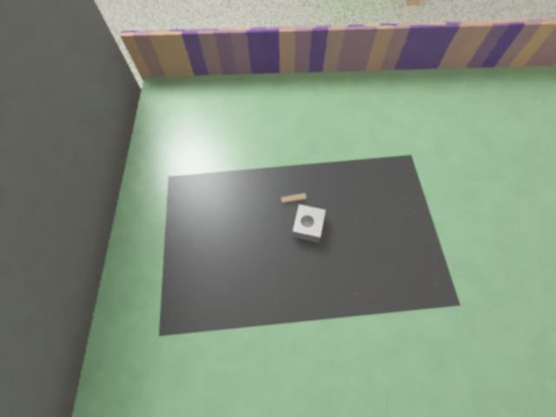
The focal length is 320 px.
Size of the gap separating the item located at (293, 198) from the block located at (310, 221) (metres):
0.027
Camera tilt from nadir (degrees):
25
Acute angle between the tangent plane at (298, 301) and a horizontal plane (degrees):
0
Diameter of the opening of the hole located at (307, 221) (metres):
0.031
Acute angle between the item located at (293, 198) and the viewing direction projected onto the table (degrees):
81
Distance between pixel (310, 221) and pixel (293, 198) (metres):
0.076
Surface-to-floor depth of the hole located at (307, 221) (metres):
0.026
